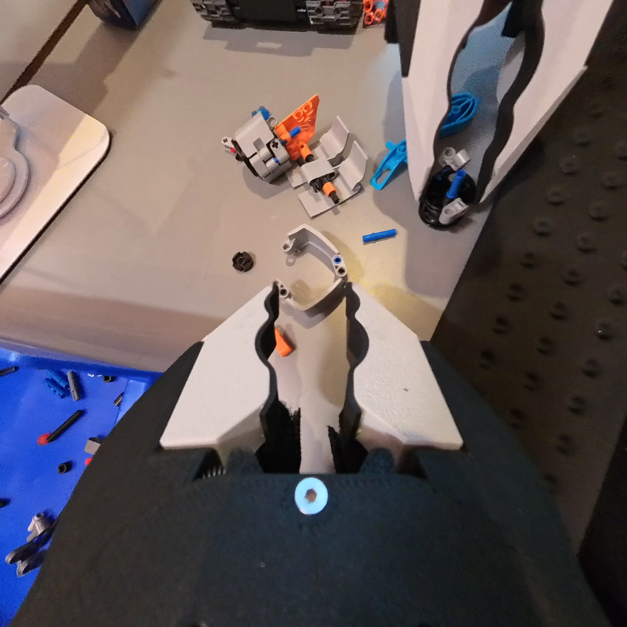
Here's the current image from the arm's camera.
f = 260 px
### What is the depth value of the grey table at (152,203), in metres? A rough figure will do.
Roughly 0.23 m

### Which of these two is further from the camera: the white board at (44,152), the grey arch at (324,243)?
The white board

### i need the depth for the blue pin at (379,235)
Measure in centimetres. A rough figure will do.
Roughly 19 cm

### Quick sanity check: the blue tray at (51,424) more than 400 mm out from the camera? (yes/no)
No

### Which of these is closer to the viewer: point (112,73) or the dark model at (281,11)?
The dark model at (281,11)

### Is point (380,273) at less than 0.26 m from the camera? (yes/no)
Yes

